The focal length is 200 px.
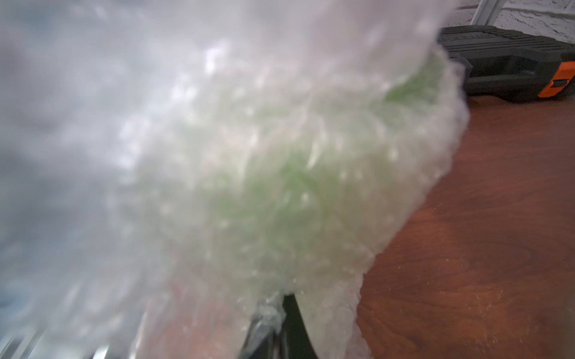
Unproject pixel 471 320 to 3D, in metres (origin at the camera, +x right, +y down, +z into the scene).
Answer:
(0.133, 0.092, 0.138)

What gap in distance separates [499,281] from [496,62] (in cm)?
37.7

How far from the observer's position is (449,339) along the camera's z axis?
0.434 ft

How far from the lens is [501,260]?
0.16 metres

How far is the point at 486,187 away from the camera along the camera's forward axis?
21.5 cm

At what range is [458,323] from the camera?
0.14 m

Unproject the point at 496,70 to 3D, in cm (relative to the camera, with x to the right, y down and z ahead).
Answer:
(37.8, -17.1, 34.7)

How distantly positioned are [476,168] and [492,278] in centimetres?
13.2

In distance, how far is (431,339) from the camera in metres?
0.13

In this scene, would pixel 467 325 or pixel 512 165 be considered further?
pixel 512 165

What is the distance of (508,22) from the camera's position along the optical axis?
0.49 m

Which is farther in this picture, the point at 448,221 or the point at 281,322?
the point at 448,221

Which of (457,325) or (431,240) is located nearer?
(457,325)

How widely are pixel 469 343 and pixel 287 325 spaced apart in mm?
149

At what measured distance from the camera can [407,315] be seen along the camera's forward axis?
143mm

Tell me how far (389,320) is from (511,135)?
0.31 metres

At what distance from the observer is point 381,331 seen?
0.452 feet

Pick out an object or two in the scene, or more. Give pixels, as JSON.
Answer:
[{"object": "wrap", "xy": [236, 174]}]
